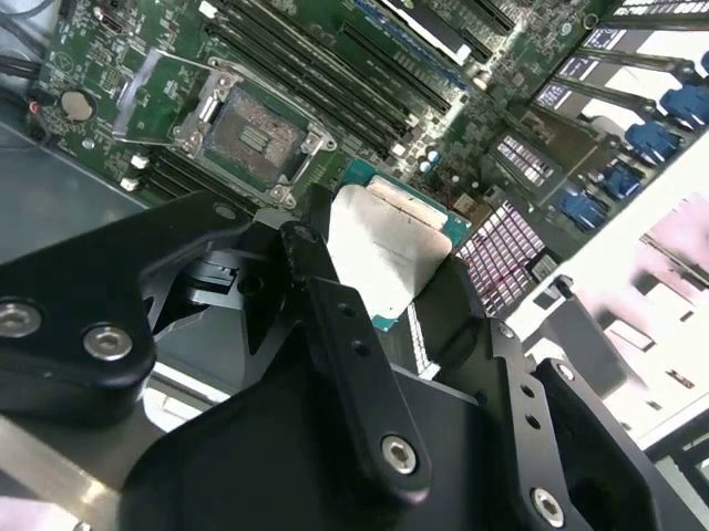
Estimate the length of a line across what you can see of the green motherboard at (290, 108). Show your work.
True span ~ 33.4 cm
Opposite edges: (44, 108), (523, 108)
Apparent span = 523 - 44 = 479 px
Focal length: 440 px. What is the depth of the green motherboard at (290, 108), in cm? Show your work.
Distance = focal length * true span / apparent span = 440 * 33.4 / 479 = 30.7 cm
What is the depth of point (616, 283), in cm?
39.2
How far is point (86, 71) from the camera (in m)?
0.30
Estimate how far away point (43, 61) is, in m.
0.30
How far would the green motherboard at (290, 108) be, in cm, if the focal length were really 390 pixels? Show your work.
Distance = focal length * true span / apparent span = 390 * 33.4 / 479 = 27.2 cm
